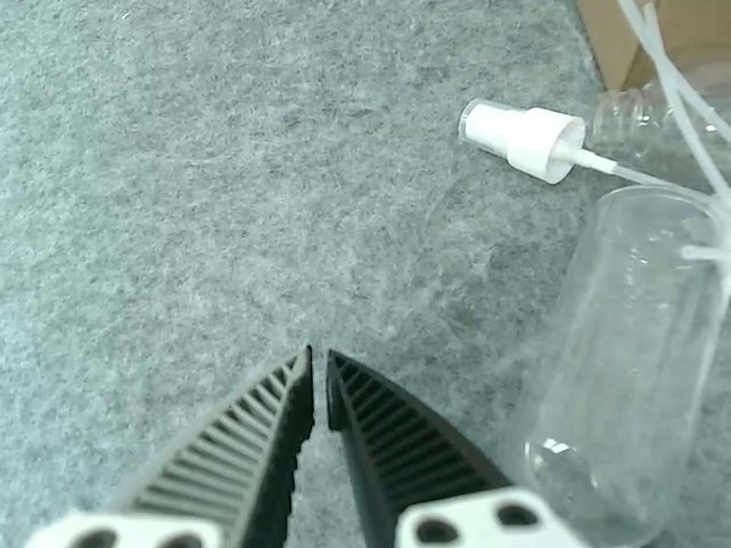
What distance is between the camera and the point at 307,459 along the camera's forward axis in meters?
0.17

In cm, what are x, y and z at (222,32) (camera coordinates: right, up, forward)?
(-7.1, 12.3, 26.0)

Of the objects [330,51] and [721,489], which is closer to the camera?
[721,489]

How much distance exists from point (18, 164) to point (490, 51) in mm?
225

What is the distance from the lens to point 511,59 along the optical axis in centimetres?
22.2

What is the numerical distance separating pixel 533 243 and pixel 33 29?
0.30 metres

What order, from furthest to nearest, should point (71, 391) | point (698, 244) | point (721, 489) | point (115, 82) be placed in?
1. point (115, 82)
2. point (71, 391)
3. point (698, 244)
4. point (721, 489)

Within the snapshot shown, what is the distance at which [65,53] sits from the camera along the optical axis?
0.28 m

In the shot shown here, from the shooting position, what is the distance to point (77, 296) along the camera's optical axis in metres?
0.21

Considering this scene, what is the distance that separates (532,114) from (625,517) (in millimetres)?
132

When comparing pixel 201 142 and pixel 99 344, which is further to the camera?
pixel 201 142

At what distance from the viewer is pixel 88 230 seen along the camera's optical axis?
222 millimetres

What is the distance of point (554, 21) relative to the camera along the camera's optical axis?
0.23 m

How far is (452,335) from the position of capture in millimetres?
175

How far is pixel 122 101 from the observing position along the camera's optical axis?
252mm

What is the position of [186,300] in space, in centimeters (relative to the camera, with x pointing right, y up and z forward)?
(-6.8, -0.9, 19.9)

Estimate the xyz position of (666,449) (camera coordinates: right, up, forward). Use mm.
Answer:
(86, -49, 147)

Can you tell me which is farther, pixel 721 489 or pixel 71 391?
pixel 71 391

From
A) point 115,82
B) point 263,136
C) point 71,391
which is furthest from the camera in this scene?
point 115,82

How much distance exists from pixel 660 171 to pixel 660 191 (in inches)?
0.57

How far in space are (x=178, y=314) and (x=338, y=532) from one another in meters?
0.10

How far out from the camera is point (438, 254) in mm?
188

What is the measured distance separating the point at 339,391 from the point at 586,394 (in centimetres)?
8.5
